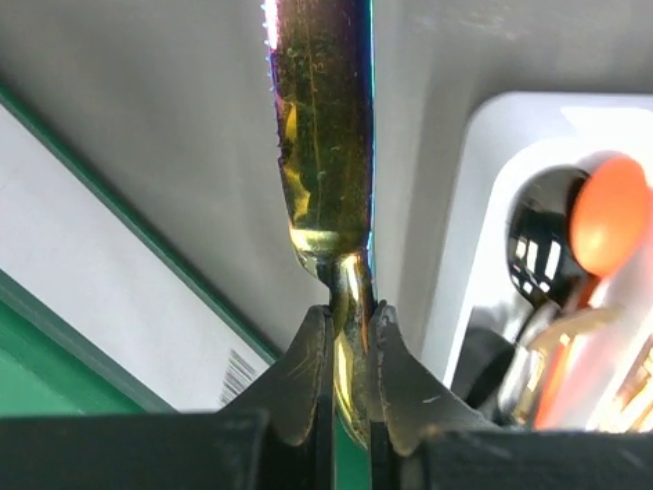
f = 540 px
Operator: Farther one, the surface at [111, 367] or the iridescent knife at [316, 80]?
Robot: the surface at [111, 367]
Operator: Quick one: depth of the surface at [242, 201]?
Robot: 0.203 m
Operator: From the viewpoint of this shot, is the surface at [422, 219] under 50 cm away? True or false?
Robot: true
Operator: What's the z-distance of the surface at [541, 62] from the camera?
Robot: 0.175 m
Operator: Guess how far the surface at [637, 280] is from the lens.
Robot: 0.210 m
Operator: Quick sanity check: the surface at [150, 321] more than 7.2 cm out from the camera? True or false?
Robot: true
